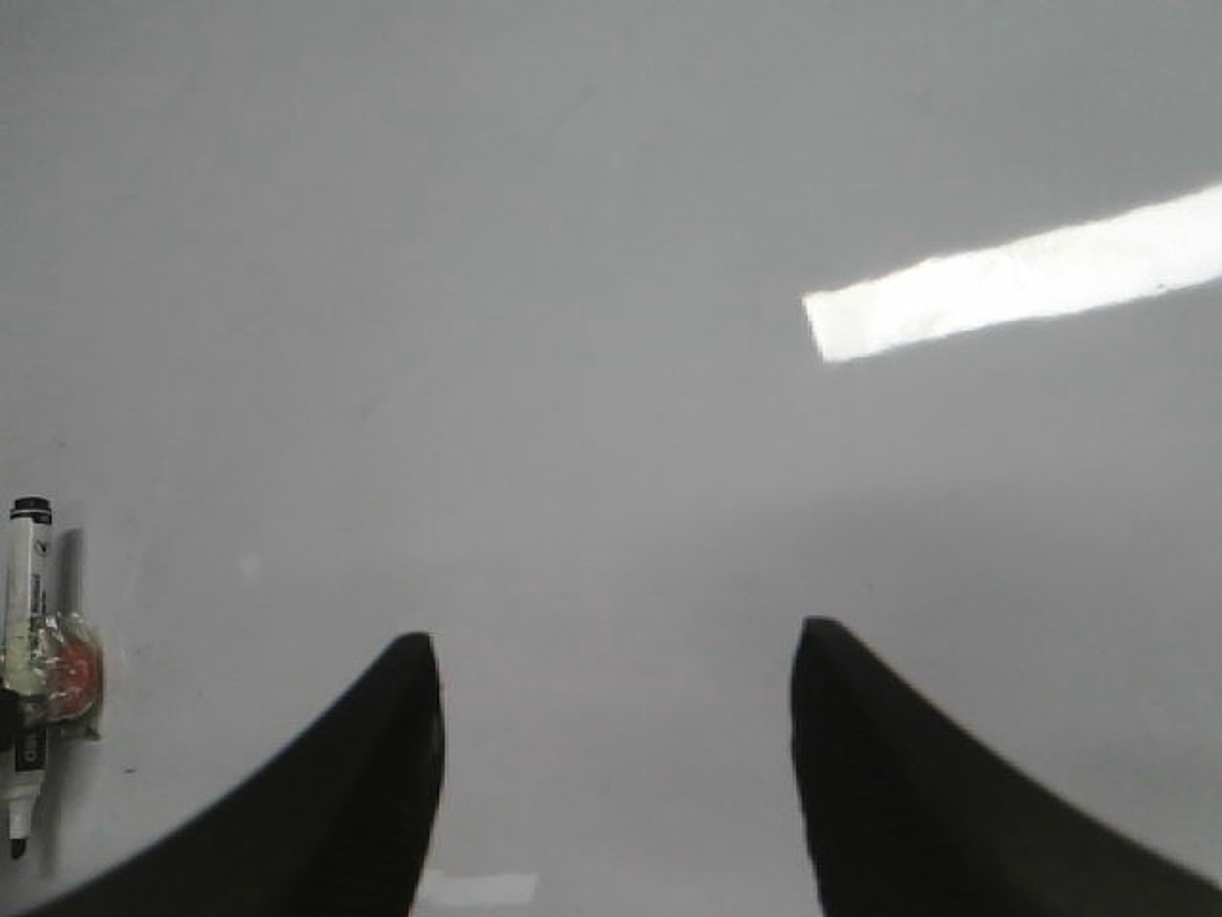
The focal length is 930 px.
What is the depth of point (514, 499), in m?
0.323
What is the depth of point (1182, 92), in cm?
26.1
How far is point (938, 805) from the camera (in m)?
0.075
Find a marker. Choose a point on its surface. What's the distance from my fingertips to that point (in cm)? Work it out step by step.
Where the fingertips would meet: at (624, 692), depth ≈ 11.7 cm
Marker: at (31, 511), depth ≈ 40.2 cm
Ahead = object depth - fingertip depth = 40.2 - 11.7 = 28.5 cm
Right of the fingertips ≈ -25.1 cm
Down from the fingertips ≈ -0.1 cm
Distance = sqrt(ahead^2 + right^2 + down^2) = sqrt(28.5^2 + (-25.1)^2 + (-0.1)^2) = 38.0 cm
